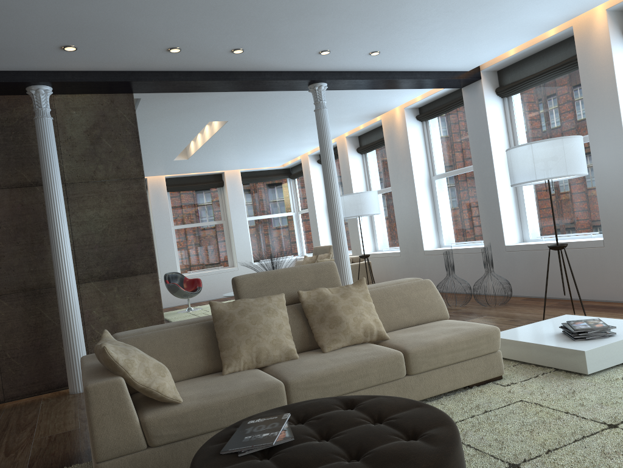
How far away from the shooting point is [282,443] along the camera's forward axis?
2093 millimetres

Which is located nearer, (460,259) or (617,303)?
(617,303)

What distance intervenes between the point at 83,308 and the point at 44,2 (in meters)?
2.89

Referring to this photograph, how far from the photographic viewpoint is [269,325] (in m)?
3.39

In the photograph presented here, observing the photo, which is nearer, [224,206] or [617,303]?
[617,303]

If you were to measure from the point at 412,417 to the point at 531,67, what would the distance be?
5.82 m

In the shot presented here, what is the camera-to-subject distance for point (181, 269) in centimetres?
1282

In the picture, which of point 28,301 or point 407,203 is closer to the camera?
point 28,301

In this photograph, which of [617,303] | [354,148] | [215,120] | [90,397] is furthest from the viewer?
[354,148]

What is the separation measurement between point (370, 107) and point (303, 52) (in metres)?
3.07

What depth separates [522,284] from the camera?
22.7 ft

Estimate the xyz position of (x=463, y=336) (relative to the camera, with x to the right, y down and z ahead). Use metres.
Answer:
(0.98, 0.66, 3.50)

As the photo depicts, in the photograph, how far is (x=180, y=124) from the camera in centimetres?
770

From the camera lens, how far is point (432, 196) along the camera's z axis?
888 cm

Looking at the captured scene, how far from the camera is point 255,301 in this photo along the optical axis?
3513 millimetres

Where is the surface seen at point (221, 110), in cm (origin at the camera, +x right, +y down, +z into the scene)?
(-121, -166, 728)

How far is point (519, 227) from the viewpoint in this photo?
23.7ft

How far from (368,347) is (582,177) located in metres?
4.25

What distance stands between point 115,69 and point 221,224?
8.20 metres

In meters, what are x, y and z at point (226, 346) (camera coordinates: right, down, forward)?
(-0.52, 0.68, 3.29)

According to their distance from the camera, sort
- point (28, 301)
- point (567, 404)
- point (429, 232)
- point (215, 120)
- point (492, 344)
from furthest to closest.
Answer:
point (429, 232) > point (215, 120) > point (28, 301) > point (492, 344) > point (567, 404)

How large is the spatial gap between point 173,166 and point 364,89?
5.63 meters

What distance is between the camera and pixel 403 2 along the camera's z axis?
15.0ft
